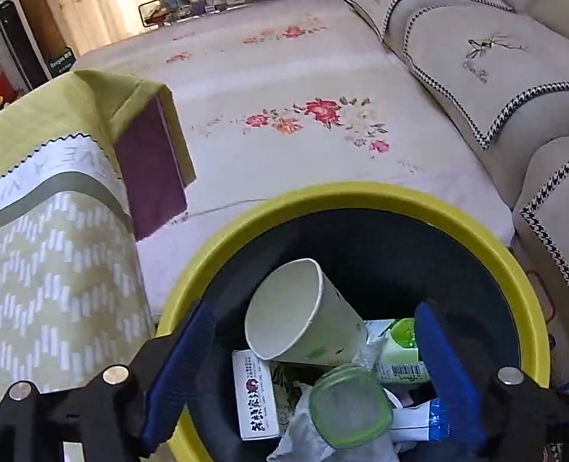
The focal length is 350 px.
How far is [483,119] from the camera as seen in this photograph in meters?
0.714

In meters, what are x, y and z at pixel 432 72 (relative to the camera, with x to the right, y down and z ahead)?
(0.438, -0.476, 0.917)

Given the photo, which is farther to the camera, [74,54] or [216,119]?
[74,54]

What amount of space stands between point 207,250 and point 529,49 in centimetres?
95.0

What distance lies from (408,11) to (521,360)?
1251mm

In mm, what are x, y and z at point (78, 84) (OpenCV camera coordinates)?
(-225, -153, 310)

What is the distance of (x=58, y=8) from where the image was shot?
186.8 centimetres

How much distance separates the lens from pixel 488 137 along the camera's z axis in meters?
0.699

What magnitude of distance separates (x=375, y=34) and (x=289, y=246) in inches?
59.85

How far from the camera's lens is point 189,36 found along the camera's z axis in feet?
5.601

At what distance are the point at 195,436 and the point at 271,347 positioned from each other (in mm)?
87

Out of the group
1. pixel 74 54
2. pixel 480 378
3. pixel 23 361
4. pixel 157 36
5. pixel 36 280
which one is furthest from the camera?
pixel 74 54

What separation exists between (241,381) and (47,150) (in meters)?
0.251

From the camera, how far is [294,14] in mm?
1677

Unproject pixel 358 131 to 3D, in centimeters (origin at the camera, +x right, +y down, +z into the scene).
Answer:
(21.6, -29.1, 99.3)

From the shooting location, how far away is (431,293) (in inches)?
10.34

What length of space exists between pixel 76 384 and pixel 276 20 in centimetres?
191.4

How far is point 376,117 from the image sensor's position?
1.027m

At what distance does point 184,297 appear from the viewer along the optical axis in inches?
8.45

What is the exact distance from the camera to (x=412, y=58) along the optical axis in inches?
40.10

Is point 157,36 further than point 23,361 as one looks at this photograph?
Yes

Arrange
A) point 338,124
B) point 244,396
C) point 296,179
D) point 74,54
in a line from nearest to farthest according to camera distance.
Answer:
point 244,396 < point 296,179 < point 338,124 < point 74,54

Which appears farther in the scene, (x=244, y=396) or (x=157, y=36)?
(x=157, y=36)
